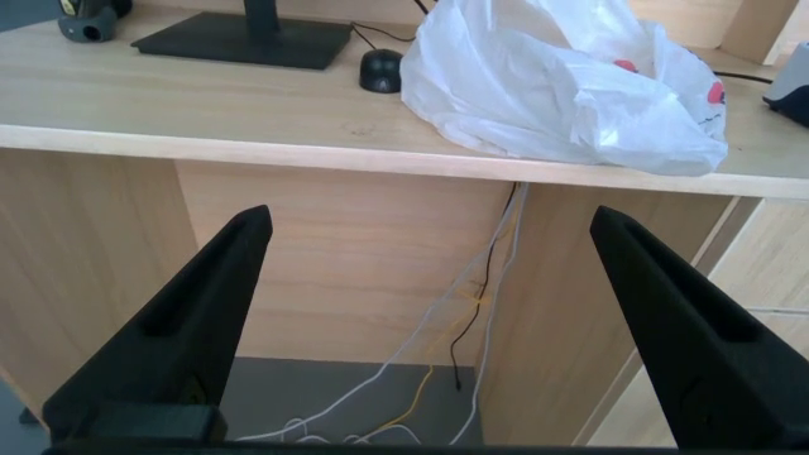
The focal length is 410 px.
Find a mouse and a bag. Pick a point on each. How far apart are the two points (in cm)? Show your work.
Mouse: pixel (378, 70), depth ≈ 41.5 cm
Bag: pixel (570, 76), depth ≈ 23.4 cm
Difference in the image plane ≈ 14.1 cm
Depth difference = 41.5 - 23.4 = 18.1 cm
Total distance = √(difference in the image plane² + depth difference²) = √(14.1² + 18.1²) = 22.9 cm
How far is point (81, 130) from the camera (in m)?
0.319
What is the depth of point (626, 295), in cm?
11.2
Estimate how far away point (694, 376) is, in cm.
8.3
